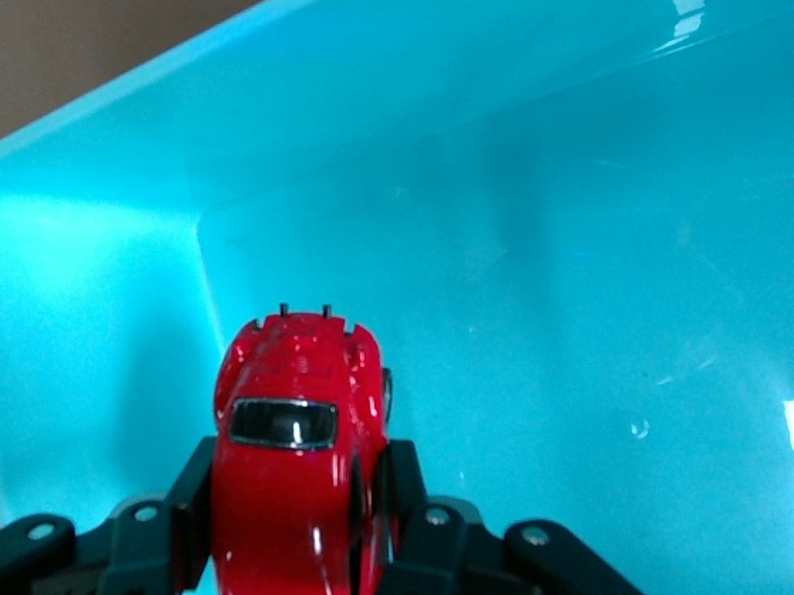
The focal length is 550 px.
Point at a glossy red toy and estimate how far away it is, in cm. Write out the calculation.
Location: (304, 381)
Edge pixels: (215, 455), (378, 459)
Apparent size = sqrt((378 - 215)^2 + (459 - 455)^2) = 163 px
Real size ≈ 4.0 cm
Depth = focal length * real size / apparent size = 550 * 4.0 / 163 = 13.5 cm
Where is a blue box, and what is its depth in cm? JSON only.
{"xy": [508, 146], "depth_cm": 18.3}
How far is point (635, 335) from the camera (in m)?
0.172
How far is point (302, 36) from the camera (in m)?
0.118
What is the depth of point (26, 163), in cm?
14.6
